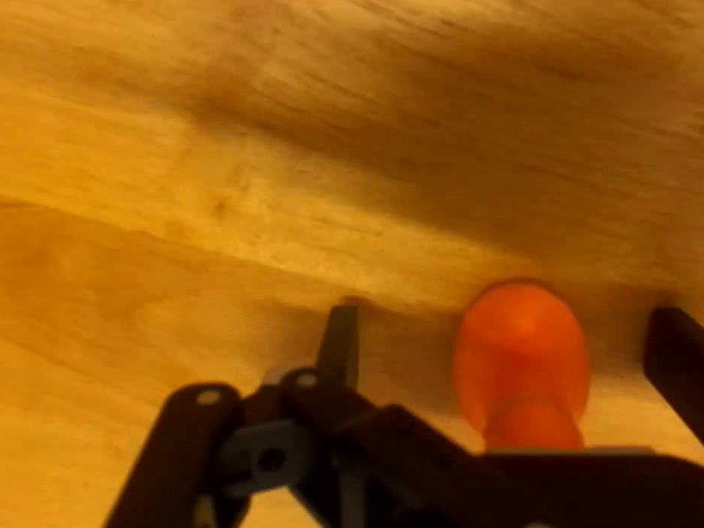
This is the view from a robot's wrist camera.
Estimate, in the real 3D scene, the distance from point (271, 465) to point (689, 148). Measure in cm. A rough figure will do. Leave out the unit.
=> 12
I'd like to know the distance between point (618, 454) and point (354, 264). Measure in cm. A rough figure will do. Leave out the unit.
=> 8
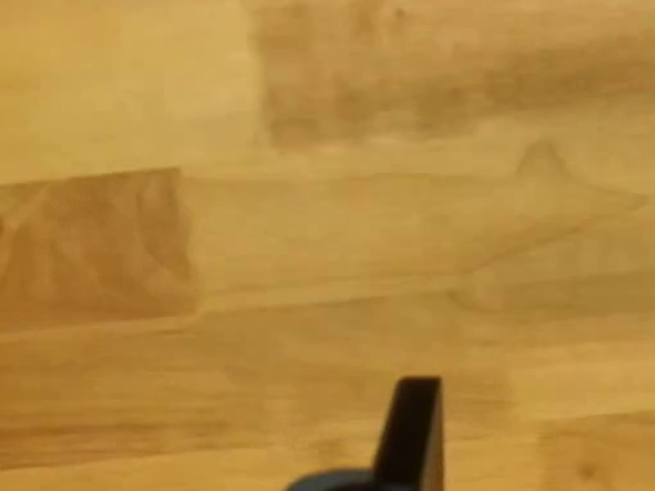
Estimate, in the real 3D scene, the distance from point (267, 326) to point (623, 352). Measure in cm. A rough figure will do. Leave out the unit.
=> 19
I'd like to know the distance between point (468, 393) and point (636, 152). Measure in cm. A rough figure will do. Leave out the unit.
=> 15
